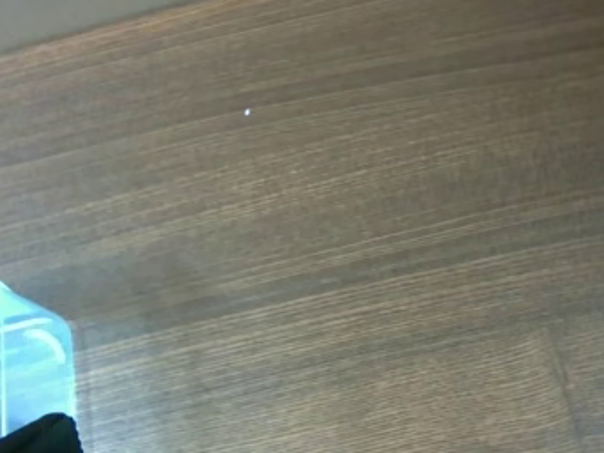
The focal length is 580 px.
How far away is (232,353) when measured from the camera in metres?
0.32

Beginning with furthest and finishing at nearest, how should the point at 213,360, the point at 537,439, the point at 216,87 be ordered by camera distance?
the point at 216,87 > the point at 213,360 > the point at 537,439

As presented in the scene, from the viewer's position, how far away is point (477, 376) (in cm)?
28.6

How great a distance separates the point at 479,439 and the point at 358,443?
0.06 meters

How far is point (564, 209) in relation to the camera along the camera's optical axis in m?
0.31

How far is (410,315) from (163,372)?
13.7cm

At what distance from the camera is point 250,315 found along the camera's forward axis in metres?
0.32

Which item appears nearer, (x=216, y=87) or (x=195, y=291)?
(x=195, y=291)

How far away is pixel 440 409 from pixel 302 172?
158mm

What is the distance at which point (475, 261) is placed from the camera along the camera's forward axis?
31.0cm

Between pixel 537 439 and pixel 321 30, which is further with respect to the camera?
pixel 321 30

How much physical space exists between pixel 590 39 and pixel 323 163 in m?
0.19

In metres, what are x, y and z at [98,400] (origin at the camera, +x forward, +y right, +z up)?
(0.319, -0.109, -0.094)

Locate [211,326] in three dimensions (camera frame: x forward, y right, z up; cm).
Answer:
(32.4, -4.9, -5.5)

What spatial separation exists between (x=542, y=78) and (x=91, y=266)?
297mm

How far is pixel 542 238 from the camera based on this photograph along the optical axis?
0.31 meters

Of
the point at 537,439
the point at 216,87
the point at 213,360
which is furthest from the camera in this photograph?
the point at 216,87

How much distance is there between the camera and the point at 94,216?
36.5cm

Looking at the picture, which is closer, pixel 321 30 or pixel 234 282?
pixel 234 282

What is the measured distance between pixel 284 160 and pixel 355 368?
134mm

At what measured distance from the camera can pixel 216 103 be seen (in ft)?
1.26

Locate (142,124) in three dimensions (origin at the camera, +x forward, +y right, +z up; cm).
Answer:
(38.6, -10.2, 6.6)

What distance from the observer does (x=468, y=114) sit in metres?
0.35
